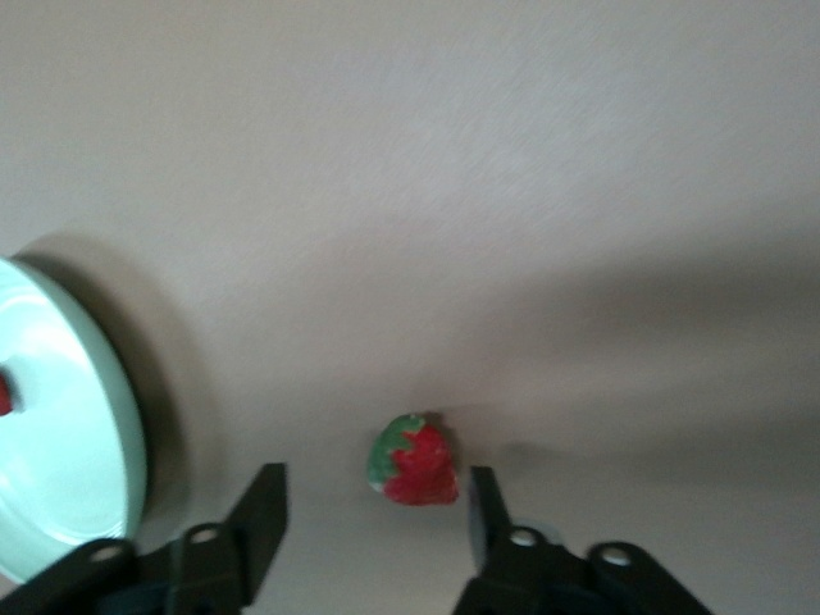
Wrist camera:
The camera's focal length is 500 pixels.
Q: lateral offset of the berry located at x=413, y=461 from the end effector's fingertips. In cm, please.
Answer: 1.1 cm to the right
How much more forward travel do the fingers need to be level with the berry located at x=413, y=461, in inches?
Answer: 0.3 in
